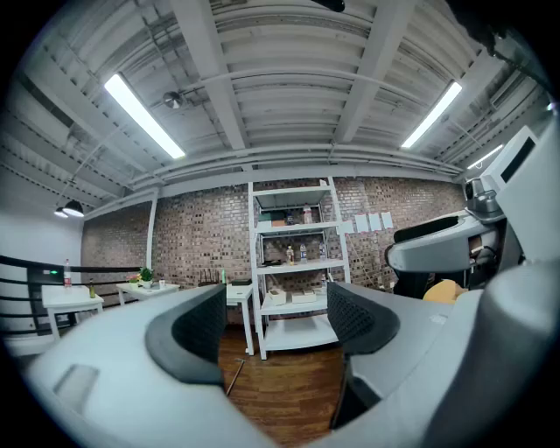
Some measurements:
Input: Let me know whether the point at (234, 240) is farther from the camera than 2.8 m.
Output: no
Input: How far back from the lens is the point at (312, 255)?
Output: 1.87 m
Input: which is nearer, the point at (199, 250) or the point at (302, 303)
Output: the point at (302, 303)
